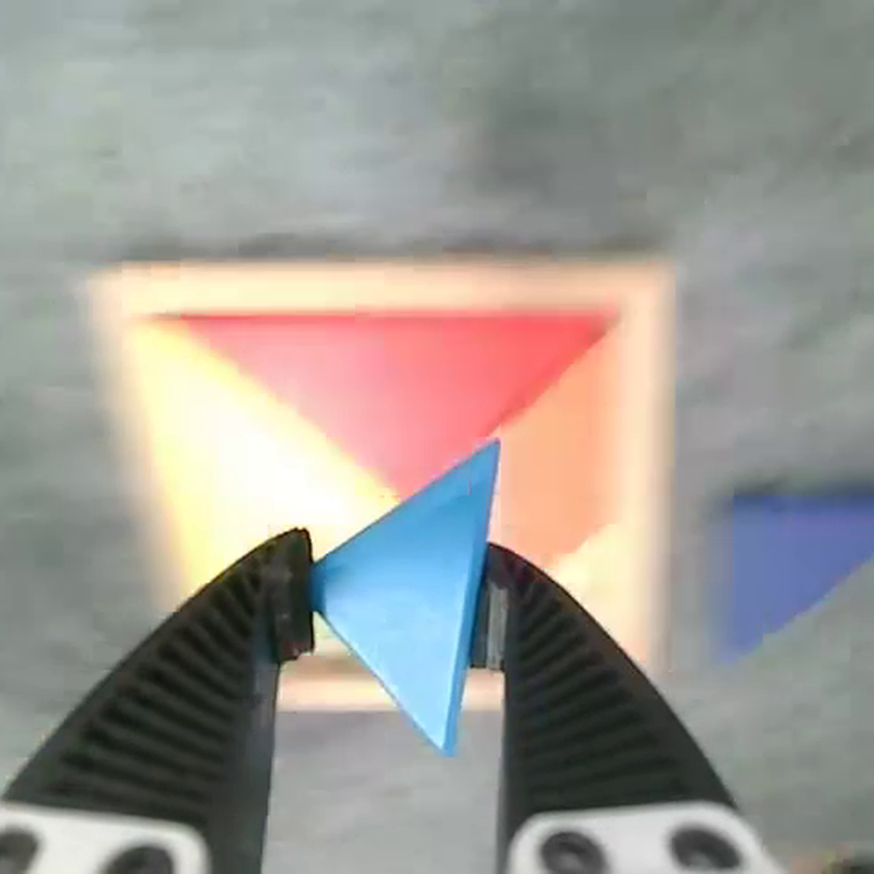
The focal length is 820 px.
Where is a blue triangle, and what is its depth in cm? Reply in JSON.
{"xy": [796, 545], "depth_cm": 19.9}
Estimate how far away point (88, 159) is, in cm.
17.3
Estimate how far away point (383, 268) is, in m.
0.174
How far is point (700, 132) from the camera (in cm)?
16.7
